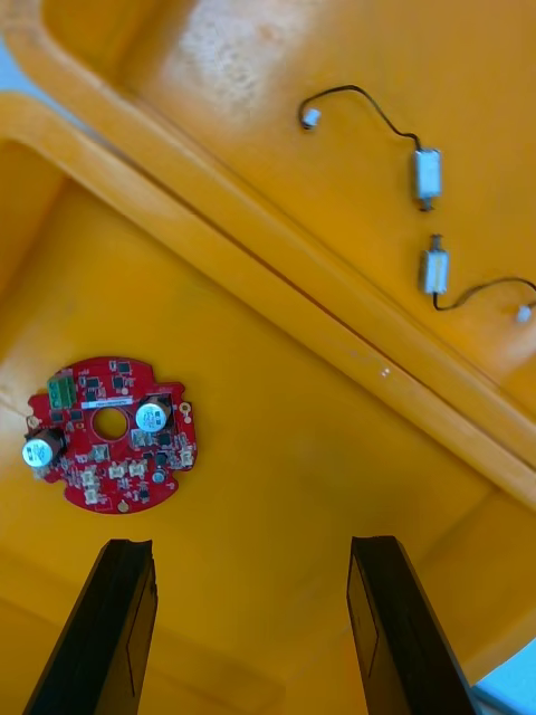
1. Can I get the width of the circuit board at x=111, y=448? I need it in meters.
0.093 meters
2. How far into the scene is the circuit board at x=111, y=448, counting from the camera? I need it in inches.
9.5 inches
